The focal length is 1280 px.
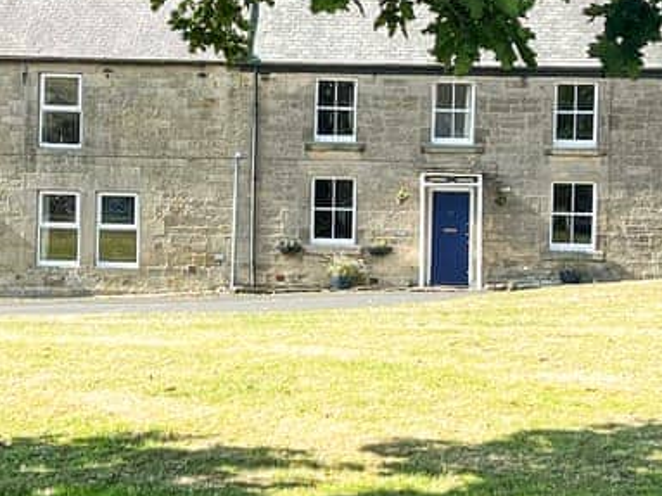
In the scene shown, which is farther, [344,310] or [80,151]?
[80,151]

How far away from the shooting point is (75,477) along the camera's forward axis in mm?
8669

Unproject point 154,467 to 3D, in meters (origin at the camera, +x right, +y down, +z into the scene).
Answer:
(-1.23, 1.53, 8.99)

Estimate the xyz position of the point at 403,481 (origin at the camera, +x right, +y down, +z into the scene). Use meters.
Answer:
(0.48, 1.55, 8.58)

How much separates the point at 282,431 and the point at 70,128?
2094cm

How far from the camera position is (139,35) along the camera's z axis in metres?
30.1

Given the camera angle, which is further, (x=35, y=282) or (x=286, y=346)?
(x=35, y=282)

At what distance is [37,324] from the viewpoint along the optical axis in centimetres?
1880

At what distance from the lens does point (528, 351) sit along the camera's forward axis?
14.7 m

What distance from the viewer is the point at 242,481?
862 cm

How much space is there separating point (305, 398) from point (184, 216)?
18262mm

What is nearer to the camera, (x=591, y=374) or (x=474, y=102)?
(x=591, y=374)

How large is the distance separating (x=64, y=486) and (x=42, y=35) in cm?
2347

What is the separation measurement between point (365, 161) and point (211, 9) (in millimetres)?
18386

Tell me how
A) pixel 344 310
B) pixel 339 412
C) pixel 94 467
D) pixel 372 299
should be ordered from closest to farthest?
pixel 94 467
pixel 339 412
pixel 344 310
pixel 372 299

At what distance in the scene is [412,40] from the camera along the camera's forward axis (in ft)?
98.6

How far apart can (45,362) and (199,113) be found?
16.2 m

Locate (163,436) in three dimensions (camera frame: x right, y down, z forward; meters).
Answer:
(-1.31, 1.47, 10.07)

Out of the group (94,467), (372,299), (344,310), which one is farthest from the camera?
(372,299)

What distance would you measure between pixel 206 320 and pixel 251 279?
10.0 metres

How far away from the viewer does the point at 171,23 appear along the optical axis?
11083mm

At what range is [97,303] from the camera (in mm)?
26522

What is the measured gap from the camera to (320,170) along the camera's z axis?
96.5ft
